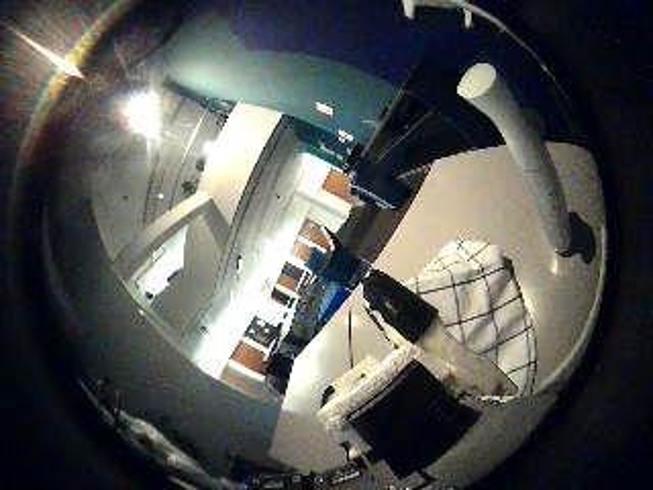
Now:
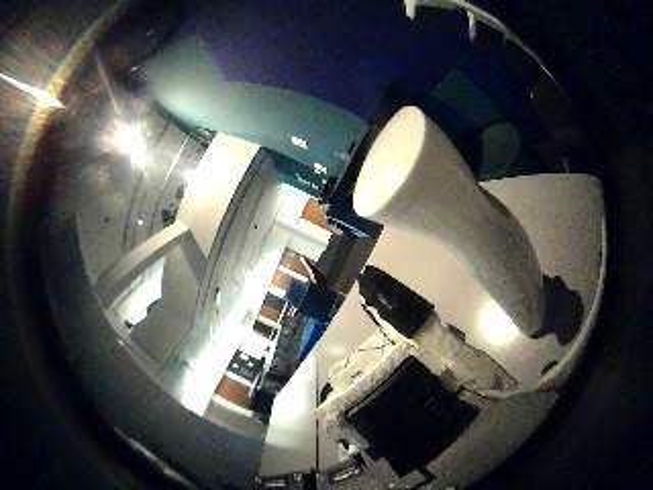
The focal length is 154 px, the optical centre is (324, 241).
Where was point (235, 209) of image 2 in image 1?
[257, 178]
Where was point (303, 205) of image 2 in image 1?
[325, 175]
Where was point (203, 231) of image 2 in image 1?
[225, 200]
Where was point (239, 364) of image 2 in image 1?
[256, 330]
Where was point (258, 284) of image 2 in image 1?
[277, 254]
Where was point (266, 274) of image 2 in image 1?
[285, 244]
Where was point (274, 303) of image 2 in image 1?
[292, 272]
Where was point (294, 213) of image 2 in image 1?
[316, 183]
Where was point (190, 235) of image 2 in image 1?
[213, 204]
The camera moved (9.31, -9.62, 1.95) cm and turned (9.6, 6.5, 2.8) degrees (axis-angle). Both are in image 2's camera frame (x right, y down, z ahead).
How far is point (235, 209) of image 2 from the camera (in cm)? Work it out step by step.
In image 1: (257, 178)
Lens distortion: too large to triangulate
Depth ≈ 336.9 cm
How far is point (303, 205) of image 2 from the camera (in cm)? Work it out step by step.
In image 1: (325, 175)
Lens distortion: small
Without the rotation = (325, 175) rotated by (-9.6, -6.5, -2.8) degrees = (305, 204)
Parallax in x = 305 − 303 = 2 px, too small to triangulate
Depth ≈ 578.1 cm
